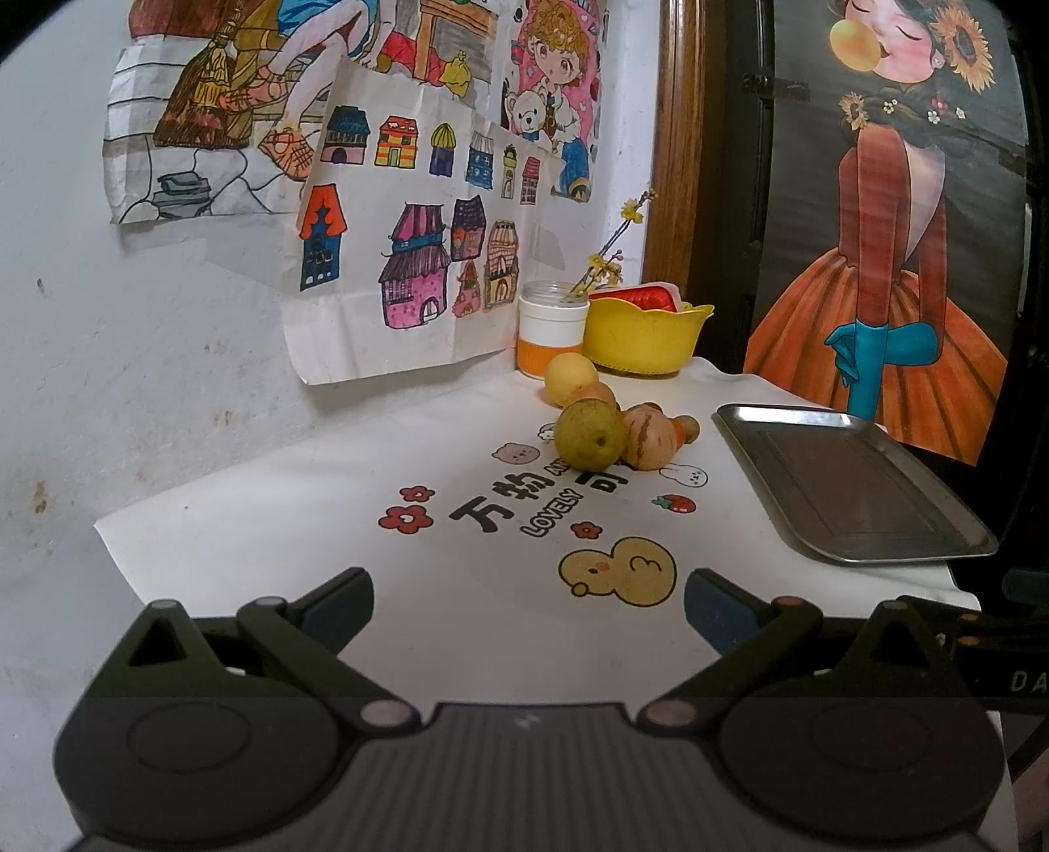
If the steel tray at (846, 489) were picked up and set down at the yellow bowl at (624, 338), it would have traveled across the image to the left.
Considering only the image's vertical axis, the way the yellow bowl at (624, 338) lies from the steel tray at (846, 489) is up.
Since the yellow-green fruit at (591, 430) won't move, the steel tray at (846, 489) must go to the left in the image to meet it.
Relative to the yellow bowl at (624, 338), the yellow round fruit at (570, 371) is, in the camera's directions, 78 millimetres to the left, 63 millimetres down and 117 millimetres back.
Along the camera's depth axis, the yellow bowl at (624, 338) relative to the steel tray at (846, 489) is farther.
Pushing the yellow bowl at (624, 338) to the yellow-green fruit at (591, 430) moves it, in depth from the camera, closer
